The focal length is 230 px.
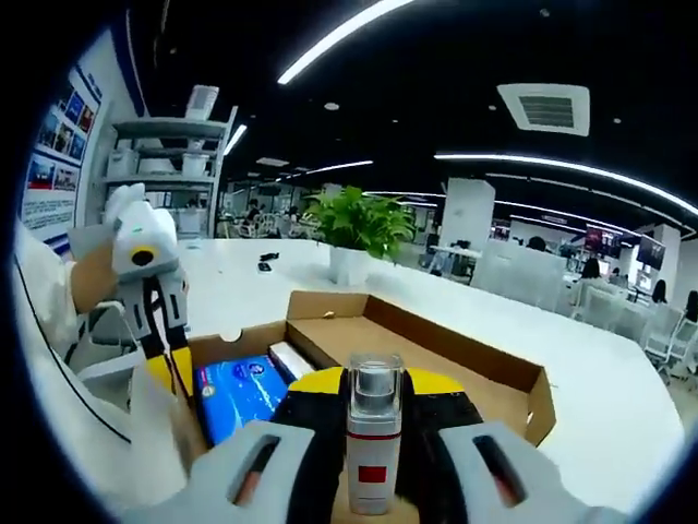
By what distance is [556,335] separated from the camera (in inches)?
20.26

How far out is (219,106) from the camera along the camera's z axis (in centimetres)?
246.1

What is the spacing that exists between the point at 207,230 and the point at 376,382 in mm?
2430

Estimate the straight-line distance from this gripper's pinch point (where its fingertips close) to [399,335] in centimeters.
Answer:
22.4

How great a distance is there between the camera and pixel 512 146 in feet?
8.62

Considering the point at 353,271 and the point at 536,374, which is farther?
the point at 353,271

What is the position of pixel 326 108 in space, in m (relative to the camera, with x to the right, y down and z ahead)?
(-0.622, -2.401, 2.867)

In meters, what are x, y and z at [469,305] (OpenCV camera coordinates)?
(0.364, 0.139, 0.756)

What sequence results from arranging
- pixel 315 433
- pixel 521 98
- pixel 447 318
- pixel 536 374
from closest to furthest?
1. pixel 315 433
2. pixel 536 374
3. pixel 447 318
4. pixel 521 98

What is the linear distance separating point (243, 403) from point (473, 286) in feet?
3.74

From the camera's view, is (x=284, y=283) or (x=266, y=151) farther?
(x=266, y=151)

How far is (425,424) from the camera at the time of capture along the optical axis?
0.06 meters

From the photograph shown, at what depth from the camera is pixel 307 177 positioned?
533.6cm

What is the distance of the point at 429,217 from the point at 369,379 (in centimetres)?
557.2

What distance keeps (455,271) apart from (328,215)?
12.975 feet

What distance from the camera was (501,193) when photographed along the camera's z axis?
4.64 meters

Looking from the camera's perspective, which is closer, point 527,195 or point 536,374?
point 536,374

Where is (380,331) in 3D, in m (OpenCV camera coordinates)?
(0.019, 0.099, 0.342)

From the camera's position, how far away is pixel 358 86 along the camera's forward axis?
2.23 m

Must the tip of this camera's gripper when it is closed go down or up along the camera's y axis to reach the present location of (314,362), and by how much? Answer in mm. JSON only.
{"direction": "down", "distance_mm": 53}

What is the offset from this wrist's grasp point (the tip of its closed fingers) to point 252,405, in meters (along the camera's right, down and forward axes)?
(-0.117, 0.072, 0.035)

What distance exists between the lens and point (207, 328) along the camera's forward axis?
0.36m

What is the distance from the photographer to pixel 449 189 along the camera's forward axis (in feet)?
16.93

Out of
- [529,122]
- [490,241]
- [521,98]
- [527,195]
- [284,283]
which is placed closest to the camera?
[284,283]

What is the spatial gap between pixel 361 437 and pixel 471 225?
5.59 metres

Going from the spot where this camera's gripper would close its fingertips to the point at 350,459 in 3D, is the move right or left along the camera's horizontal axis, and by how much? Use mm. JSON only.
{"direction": "left", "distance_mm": 20}

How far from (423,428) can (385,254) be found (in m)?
0.72
